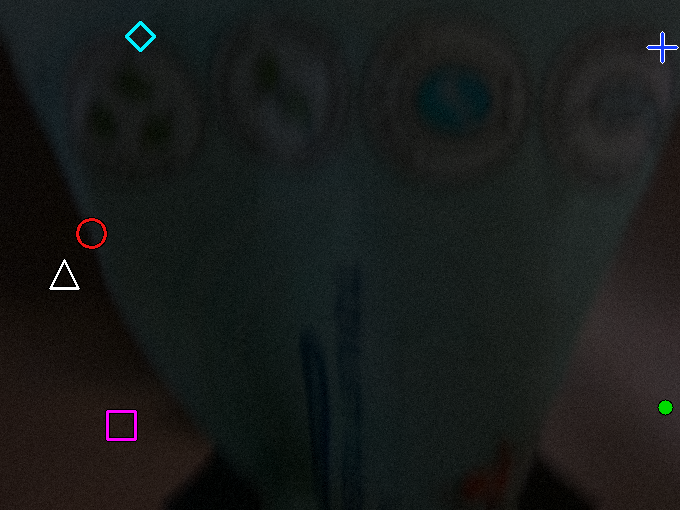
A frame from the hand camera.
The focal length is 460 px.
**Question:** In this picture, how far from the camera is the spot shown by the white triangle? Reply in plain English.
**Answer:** 8.0 cm, roughly.

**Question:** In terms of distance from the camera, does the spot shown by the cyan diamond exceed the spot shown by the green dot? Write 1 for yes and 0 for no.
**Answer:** 0

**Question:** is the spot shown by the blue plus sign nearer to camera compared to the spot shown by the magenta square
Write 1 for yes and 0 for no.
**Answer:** 1

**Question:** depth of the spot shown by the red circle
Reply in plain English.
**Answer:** Its depth is about 7.7 cm.

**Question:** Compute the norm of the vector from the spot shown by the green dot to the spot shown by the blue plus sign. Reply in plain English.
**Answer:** Best guess: 8.1 cm.

